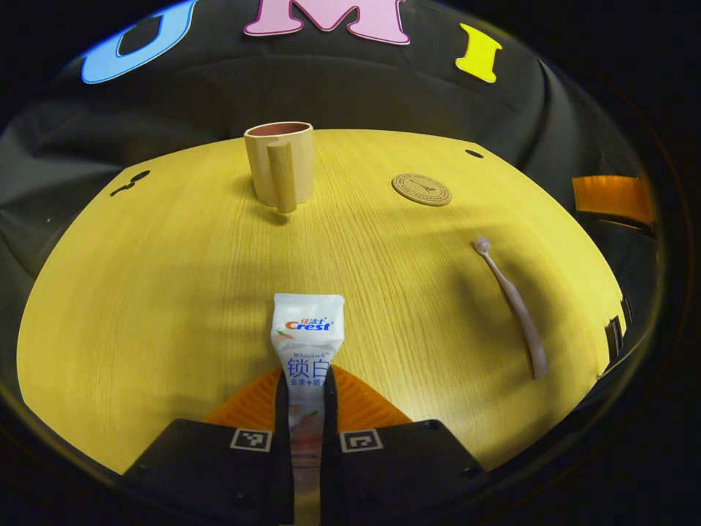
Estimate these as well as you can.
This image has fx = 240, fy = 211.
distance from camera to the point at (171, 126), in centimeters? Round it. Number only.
34
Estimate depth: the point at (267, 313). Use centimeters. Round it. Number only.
17
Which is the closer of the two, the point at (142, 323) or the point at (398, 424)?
point at (398, 424)
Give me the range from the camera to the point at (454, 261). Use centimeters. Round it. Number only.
23
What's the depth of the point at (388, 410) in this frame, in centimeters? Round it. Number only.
9
